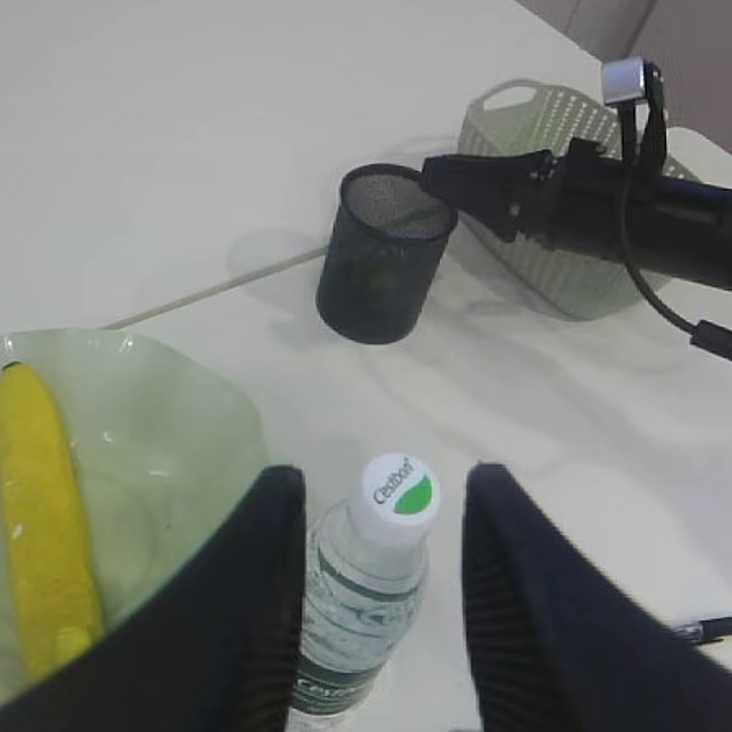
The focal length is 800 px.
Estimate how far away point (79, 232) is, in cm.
60.5
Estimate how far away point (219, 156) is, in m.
0.70
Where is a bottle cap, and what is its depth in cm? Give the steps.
Location: (393, 503)
Edge pixels: (374, 543), (416, 459)
Span in pixels = √((416 − 374)² + (543 − 459)²) = 94 px
True span ≈ 3.4 cm
Distance from the camera = focal length × true span ÷ span in pixels = 800 × 3.4 ÷ 94 = 28.9 cm
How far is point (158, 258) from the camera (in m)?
0.60
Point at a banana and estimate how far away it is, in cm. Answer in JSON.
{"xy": [46, 527], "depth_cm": 39.4}
